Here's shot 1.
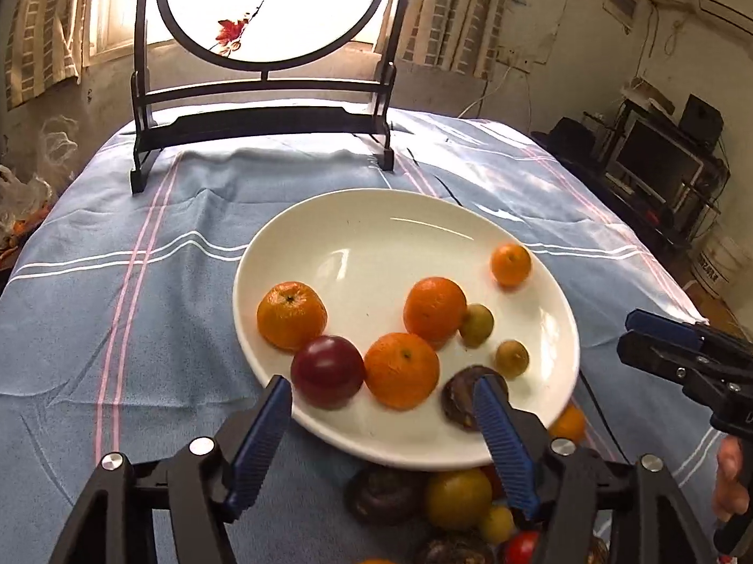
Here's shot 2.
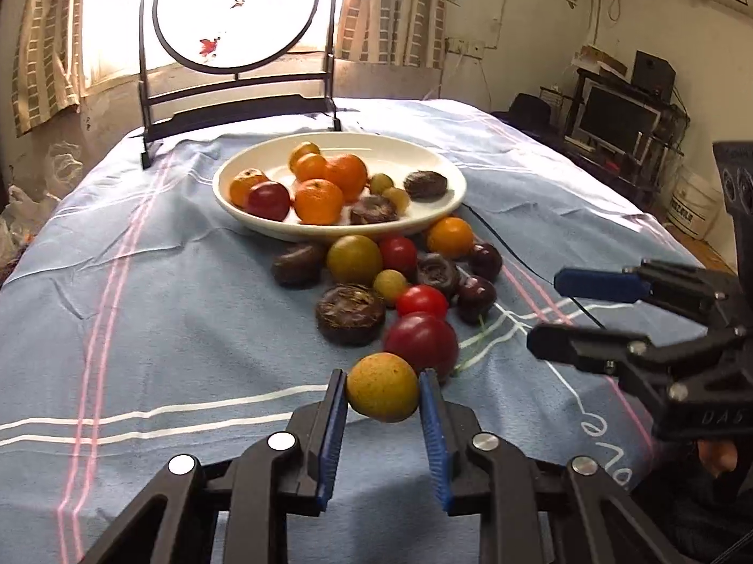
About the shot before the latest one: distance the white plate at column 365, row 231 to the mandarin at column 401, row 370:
157 mm
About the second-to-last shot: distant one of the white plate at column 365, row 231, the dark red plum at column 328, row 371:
the white plate
